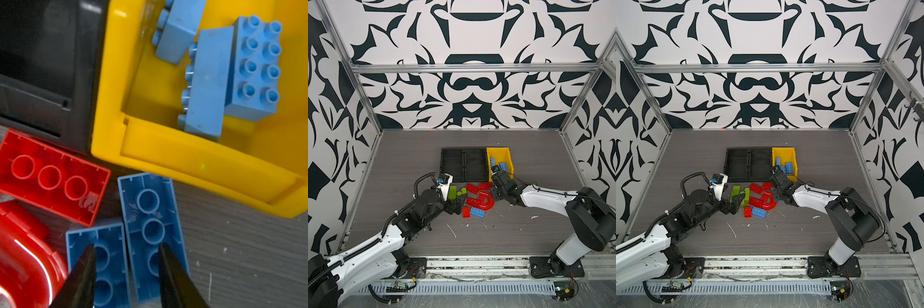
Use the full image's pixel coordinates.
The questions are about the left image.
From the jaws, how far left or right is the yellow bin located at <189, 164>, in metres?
About 0.033 metres right.

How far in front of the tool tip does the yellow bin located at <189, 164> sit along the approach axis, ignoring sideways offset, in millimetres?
Still 19 millimetres.

